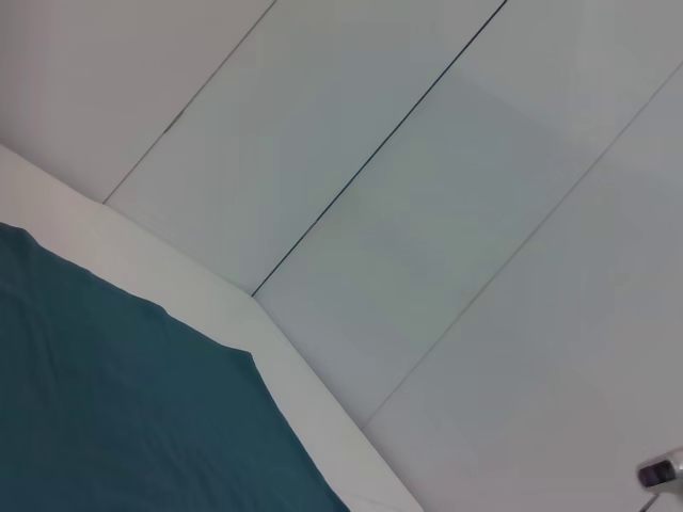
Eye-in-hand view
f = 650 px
Q1. Which one is more distant from the lens: the spot at [522, 266] or the spot at [41, 285]?
a: the spot at [522, 266]
b: the spot at [41, 285]
A1. a: the spot at [522, 266]

Q2. Quick one: the spot at [295, 392] or the spot at [356, 317], which is farther out from the camera?
a: the spot at [295, 392]
b: the spot at [356, 317]
A2. b: the spot at [356, 317]

Q3. closer to camera: the spot at [113, 467] or the spot at [678, 69]?
a: the spot at [113, 467]
b: the spot at [678, 69]
A3. a: the spot at [113, 467]

Q4. camera to the spot at [336, 173] distance pls
a: 65.9 centimeters
b: 127.8 centimeters
A4. b: 127.8 centimeters

Q5. Measure how far the spot at [356, 317] and the spot at [678, 69] are from each other.
a: 238.7 centimeters
b: 35.0 centimeters
c: 66.4 centimeters
d: 125.9 centimeters
A5. c: 66.4 centimeters

